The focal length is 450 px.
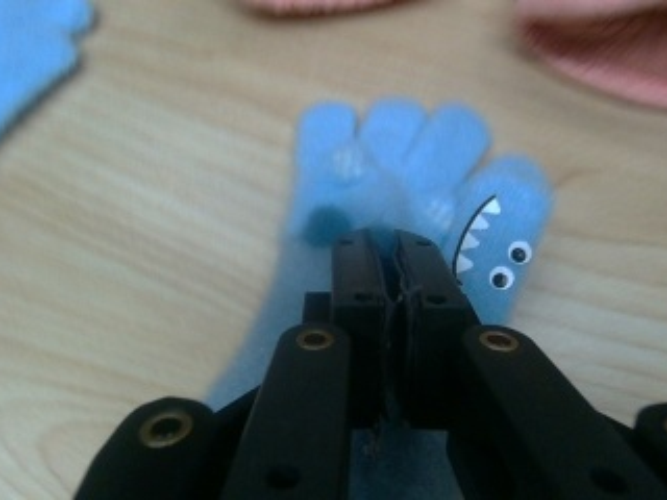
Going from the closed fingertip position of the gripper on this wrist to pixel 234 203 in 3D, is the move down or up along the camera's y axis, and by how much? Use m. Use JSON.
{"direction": "up", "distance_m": 0.021}

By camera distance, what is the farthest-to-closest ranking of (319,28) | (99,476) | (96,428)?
(319,28) > (96,428) > (99,476)

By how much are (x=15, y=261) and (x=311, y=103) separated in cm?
10.3

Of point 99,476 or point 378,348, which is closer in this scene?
point 99,476

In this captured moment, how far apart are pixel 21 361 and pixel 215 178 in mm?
72

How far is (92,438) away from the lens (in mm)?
108

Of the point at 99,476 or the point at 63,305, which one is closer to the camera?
the point at 99,476

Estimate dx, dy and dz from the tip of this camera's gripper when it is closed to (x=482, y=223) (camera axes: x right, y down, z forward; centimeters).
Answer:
(3.1, -1.3, 1.1)

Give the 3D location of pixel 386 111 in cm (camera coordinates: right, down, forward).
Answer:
(1.7, -4.5, 14.7)

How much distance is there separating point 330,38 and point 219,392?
13.3 cm

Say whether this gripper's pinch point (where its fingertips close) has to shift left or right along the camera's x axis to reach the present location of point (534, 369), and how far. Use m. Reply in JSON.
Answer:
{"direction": "right", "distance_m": 0.019}

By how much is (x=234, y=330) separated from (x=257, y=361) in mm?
11

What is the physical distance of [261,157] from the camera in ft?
0.478

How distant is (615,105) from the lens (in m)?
0.157

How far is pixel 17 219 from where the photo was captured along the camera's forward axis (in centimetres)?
13.5

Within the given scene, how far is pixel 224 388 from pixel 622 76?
160 mm

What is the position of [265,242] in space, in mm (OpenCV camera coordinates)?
(-20, -2, 132)

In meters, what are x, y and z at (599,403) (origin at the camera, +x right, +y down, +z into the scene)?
(0.066, 0.038, 0.111)

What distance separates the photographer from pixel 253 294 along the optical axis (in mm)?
124

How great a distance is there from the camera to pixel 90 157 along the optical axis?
146 millimetres

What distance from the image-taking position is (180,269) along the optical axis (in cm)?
12.8

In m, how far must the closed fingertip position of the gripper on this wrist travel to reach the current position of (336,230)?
0.014

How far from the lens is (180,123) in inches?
5.98

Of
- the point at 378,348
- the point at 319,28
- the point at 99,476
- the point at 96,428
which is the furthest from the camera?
the point at 319,28

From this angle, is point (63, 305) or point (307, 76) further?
point (307, 76)

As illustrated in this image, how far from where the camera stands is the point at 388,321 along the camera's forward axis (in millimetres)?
81
